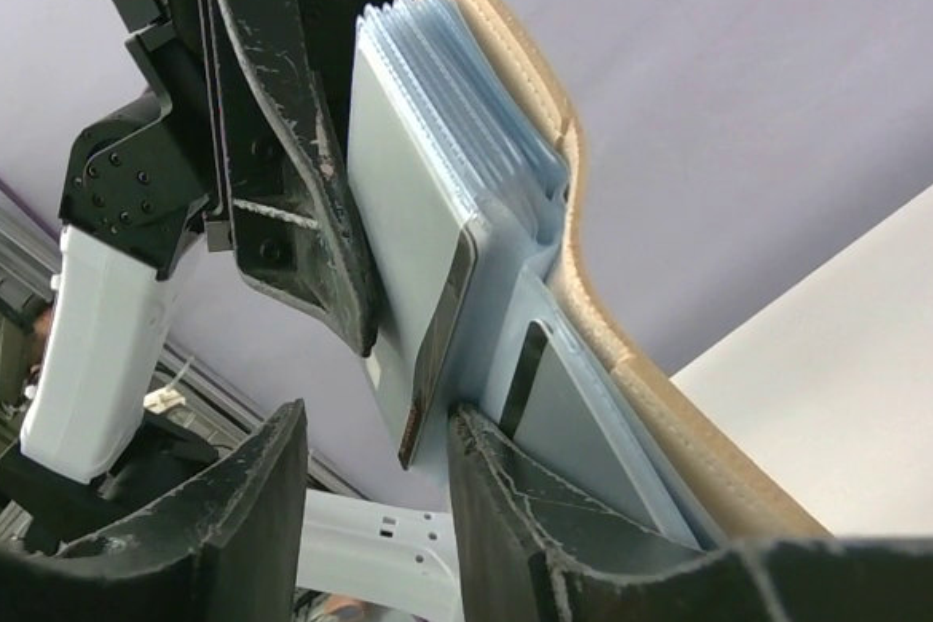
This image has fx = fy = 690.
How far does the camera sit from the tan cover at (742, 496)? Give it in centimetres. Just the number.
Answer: 8.7
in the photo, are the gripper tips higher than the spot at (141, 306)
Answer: no
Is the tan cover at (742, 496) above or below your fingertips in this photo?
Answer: below
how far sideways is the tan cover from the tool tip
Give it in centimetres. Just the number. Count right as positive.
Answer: 4.7
